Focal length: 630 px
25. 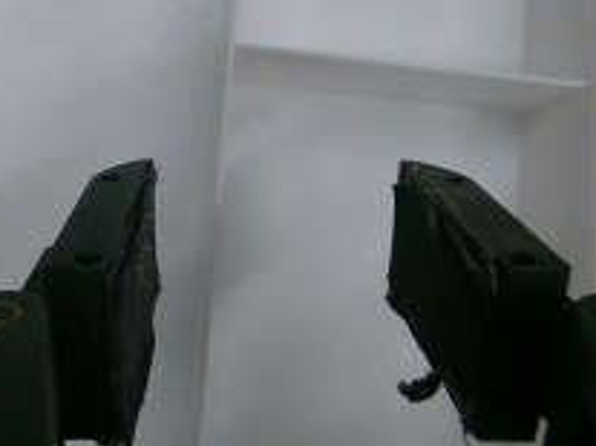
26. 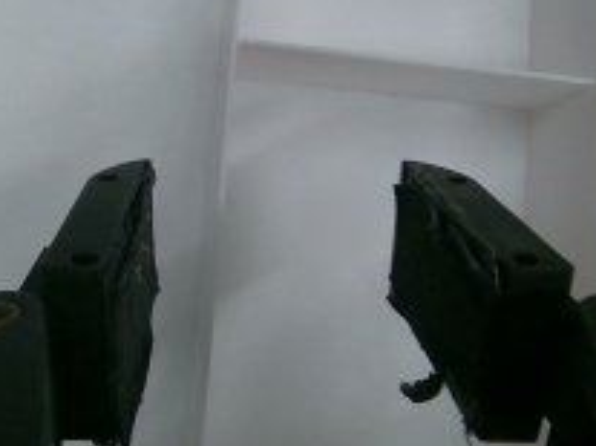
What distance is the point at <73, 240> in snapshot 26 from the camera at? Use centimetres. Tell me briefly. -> The depth of the point at <73, 240> in snapshot 26 is 7.6 centimeters.
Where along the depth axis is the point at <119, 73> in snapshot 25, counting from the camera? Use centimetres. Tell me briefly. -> The depth of the point at <119, 73> in snapshot 25 is 14.3 centimeters.
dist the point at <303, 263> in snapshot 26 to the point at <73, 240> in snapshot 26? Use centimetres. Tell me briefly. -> Straight-line distance, the point at <303, 263> in snapshot 26 to the point at <73, 240> in snapshot 26: 7.6 centimeters.
